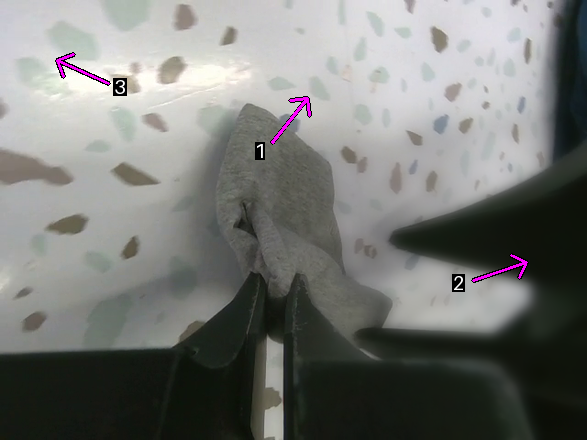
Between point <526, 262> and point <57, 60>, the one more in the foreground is point <57, 60>.
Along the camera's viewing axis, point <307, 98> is 19.1 centimeters out.
